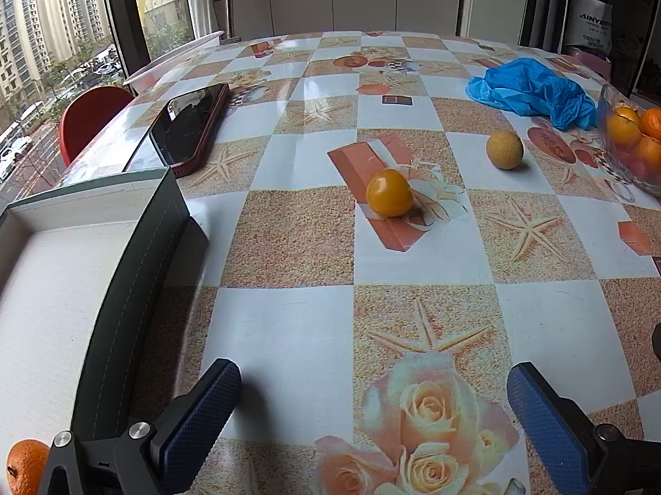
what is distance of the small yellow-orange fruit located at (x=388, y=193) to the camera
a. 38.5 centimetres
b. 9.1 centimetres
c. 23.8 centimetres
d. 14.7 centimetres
d
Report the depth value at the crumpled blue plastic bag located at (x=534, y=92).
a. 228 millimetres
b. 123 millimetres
a
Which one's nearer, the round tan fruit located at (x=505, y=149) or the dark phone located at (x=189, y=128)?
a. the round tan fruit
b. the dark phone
a
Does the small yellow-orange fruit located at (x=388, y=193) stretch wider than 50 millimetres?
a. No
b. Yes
a
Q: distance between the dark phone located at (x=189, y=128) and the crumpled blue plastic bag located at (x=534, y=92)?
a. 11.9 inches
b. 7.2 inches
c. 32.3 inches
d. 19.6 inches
a
